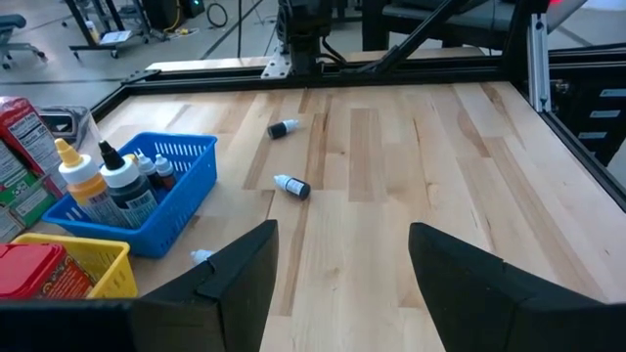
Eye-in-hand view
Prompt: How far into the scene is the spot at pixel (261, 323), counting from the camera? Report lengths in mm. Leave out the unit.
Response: 88

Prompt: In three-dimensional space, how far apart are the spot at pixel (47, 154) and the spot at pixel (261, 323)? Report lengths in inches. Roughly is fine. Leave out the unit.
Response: 16

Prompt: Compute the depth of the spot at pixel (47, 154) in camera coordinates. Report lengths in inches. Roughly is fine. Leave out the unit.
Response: 14

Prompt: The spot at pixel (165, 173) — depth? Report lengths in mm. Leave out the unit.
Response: 376

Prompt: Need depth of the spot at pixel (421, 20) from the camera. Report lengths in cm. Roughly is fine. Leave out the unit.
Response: 69

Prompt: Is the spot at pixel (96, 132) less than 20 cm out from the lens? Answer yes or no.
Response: no

